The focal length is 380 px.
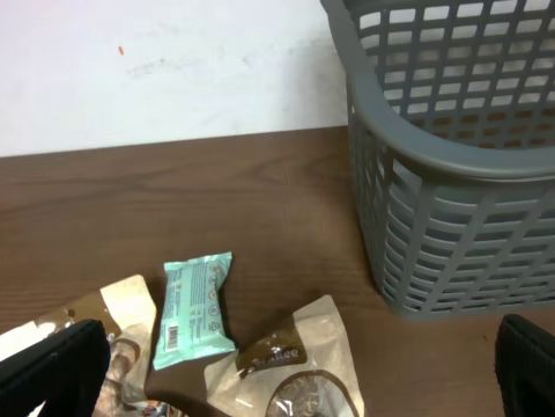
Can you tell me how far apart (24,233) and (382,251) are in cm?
51.0

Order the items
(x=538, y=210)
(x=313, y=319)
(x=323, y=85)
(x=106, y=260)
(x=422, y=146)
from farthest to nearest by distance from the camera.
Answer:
1. (x=323, y=85)
2. (x=106, y=260)
3. (x=313, y=319)
4. (x=538, y=210)
5. (x=422, y=146)

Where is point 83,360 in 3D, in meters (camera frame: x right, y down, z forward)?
(-0.042, 0.033, 0.082)

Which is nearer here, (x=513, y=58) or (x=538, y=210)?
(x=538, y=210)

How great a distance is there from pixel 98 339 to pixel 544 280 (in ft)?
1.168

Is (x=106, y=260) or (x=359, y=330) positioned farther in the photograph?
(x=106, y=260)

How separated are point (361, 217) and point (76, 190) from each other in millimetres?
454

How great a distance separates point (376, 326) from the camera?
41.5 centimetres

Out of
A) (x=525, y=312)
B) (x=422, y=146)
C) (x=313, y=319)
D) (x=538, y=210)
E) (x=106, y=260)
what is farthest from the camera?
(x=106, y=260)

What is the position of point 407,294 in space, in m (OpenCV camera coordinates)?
(0.124, 0.082, 0.355)

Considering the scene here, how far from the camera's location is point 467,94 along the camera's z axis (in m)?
0.461

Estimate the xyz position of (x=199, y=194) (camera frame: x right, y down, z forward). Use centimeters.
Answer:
(-11.9, -2.2, 57.6)

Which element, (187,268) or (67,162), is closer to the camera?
(187,268)

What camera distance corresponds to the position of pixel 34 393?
0.067 metres

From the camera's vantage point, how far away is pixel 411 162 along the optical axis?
8.43 inches

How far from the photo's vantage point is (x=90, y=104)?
60.9 centimetres

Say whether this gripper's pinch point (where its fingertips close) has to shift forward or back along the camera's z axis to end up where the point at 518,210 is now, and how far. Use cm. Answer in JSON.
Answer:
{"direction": "forward", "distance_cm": 13.1}

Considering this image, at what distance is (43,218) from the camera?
0.570m

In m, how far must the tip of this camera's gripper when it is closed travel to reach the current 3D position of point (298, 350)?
0.291

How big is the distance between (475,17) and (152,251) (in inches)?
18.92

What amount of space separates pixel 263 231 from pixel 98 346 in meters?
0.432

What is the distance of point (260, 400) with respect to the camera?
332 millimetres

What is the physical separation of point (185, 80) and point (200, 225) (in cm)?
22.9

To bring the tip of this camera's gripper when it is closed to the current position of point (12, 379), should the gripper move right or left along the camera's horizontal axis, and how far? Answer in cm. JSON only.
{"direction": "left", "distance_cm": 4.7}

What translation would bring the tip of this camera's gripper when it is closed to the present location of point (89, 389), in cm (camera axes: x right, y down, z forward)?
(-4.1, 0.5, -1.5)

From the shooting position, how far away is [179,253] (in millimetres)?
506

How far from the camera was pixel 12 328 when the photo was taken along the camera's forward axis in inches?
17.79
